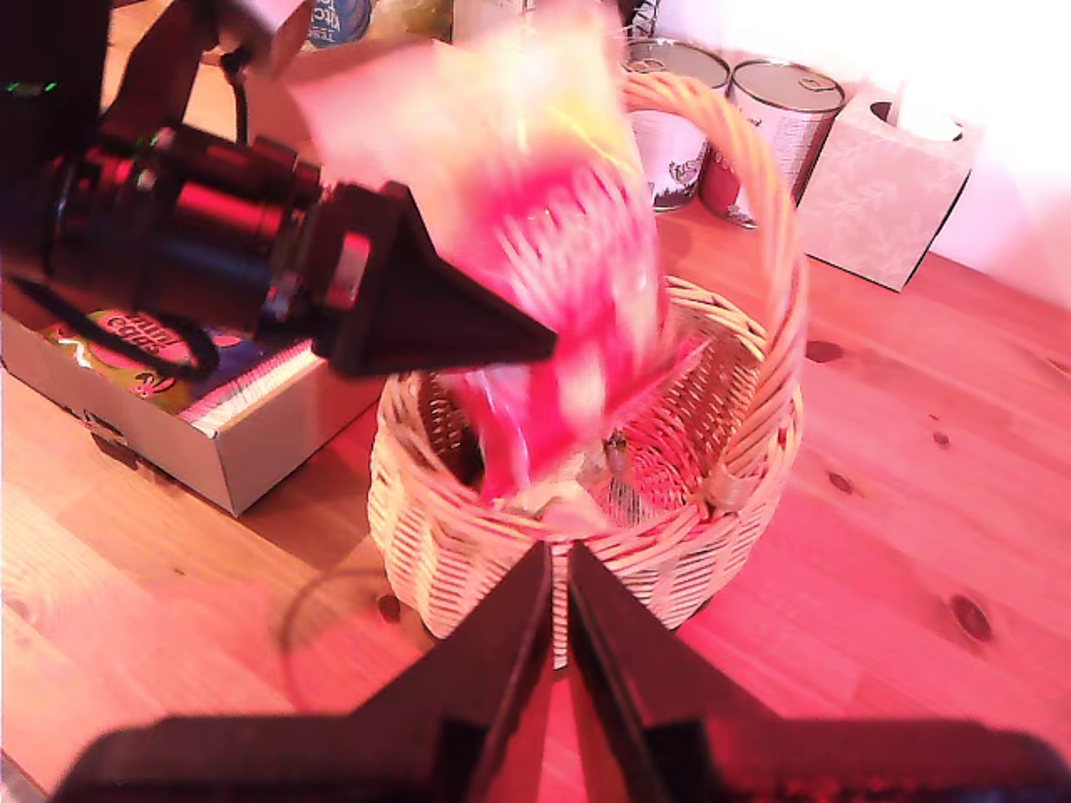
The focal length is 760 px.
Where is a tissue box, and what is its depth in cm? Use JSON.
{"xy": [887, 184], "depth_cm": 62.1}
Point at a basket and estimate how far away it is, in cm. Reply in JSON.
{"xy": [440, 534], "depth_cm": 31.7}
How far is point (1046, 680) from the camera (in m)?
0.42
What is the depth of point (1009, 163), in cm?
65.2
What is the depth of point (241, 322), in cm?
23.2
